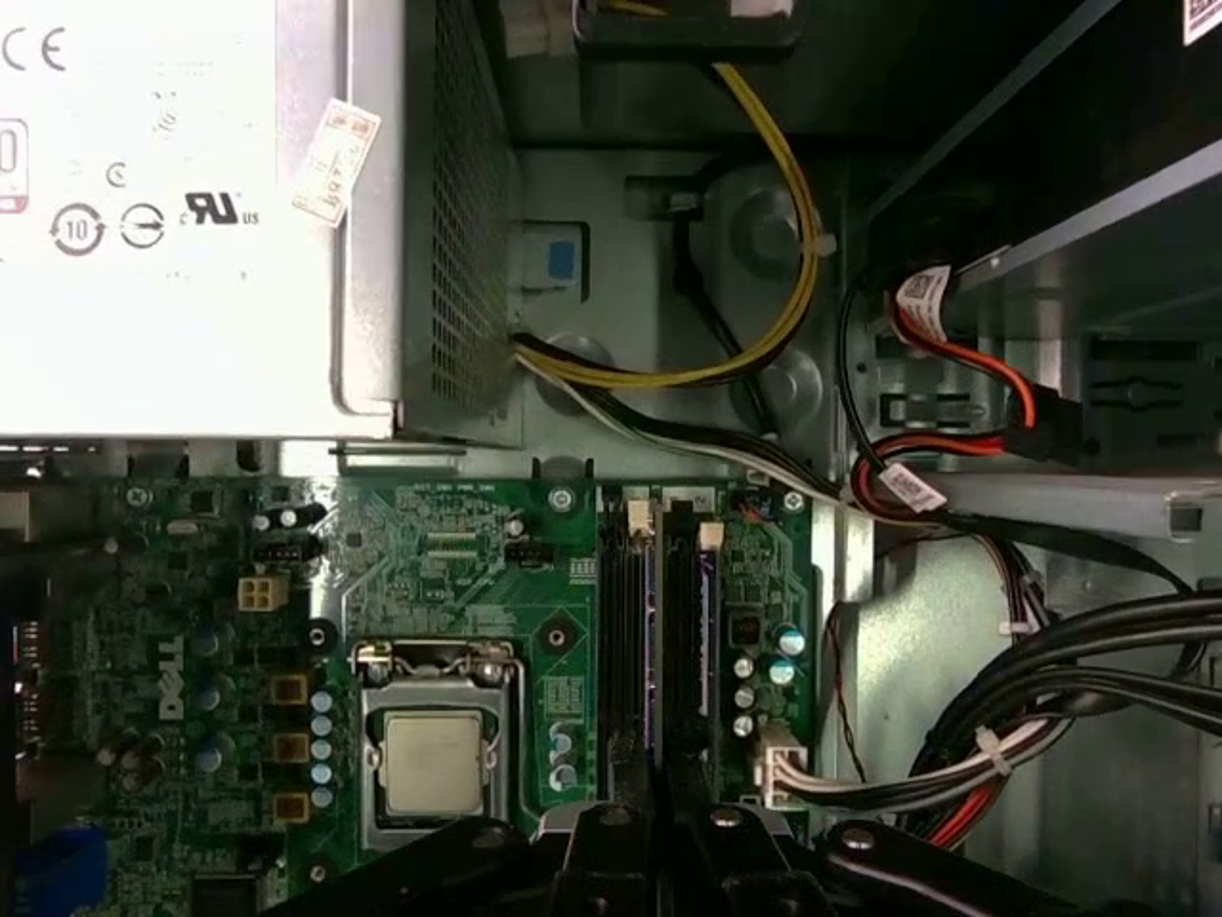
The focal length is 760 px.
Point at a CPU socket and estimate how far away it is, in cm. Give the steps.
Location: (440, 698)
Edge pixels: (363, 746), (516, 738)
Size in pixels = √((516 − 363)² + (746 − 738)²) = 153 px
Physical size ≈ 4.7 cm
Depth = focal length × physical size ÷ size in pixels = 760 × 4.7 ÷ 153 = 23.3 cm
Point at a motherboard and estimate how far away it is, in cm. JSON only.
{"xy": [308, 673], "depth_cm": 23.2}
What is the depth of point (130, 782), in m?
0.235
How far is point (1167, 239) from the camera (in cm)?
13.3
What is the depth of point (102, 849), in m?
0.235
